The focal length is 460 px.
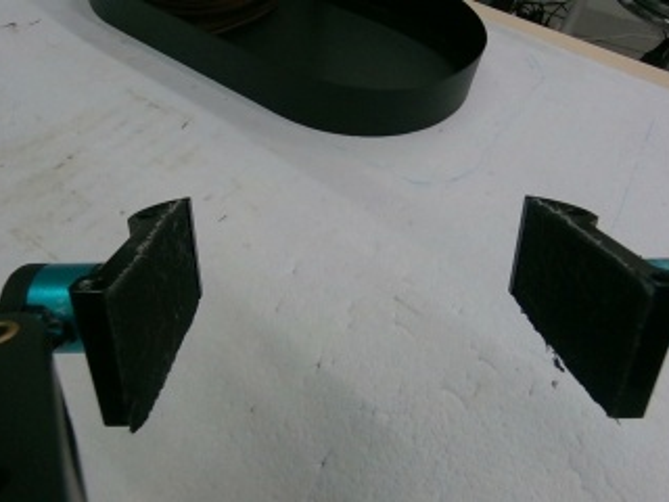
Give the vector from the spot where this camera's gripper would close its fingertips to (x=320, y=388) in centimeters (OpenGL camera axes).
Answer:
(-1.0, -4.1, -4.5)

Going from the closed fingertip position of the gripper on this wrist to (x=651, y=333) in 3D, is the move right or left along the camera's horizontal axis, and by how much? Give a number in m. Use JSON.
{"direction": "right", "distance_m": 0.048}

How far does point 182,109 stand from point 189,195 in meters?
0.067

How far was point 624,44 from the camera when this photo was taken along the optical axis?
5.847ft

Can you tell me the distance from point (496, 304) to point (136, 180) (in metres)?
0.169

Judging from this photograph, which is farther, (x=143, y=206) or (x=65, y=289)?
(x=143, y=206)

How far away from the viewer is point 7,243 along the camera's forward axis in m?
0.181

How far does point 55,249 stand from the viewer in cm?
18.2

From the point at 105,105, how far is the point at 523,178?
0.227 metres

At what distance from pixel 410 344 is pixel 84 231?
14.3cm

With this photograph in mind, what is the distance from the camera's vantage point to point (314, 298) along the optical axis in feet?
0.592

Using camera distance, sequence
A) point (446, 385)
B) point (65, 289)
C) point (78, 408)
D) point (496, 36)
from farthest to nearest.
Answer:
1. point (496, 36)
2. point (446, 385)
3. point (78, 408)
4. point (65, 289)

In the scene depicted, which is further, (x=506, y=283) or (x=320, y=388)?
(x=506, y=283)

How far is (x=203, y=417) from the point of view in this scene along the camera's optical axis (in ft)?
0.482

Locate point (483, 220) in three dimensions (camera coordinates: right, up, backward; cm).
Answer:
(7.0, 1.4, -21.6)

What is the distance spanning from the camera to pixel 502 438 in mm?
154

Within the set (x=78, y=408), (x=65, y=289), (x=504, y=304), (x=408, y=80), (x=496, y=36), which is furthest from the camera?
(x=496, y=36)

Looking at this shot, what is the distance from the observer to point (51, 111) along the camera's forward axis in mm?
235

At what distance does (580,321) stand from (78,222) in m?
0.190

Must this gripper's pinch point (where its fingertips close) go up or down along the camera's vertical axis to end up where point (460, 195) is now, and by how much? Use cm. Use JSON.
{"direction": "up", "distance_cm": 3.4}

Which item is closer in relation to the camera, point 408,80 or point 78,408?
point 78,408

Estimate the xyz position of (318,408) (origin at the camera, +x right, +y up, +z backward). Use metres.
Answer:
(-0.005, -0.053, -0.153)

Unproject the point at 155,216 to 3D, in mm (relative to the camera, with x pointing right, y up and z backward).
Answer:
(-37, 7, -93)

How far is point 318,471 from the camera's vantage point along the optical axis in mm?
141

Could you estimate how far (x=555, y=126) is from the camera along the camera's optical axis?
272 millimetres

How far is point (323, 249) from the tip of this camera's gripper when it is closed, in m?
0.084

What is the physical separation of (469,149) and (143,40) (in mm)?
213
